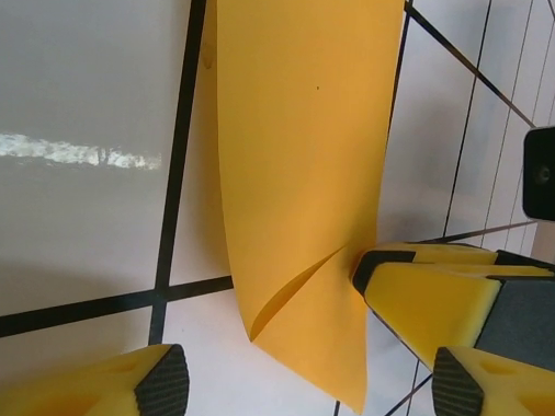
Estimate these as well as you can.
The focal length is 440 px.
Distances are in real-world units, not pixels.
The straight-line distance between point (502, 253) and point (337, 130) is 103 mm.
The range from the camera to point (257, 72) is 109 mm.
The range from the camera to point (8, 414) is 67 mm.
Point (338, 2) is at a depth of 128 mm.
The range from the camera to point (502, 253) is 185 mm.
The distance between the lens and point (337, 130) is 139 mm.
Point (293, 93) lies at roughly 120 mm from the camera.
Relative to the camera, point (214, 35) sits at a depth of 99 mm.
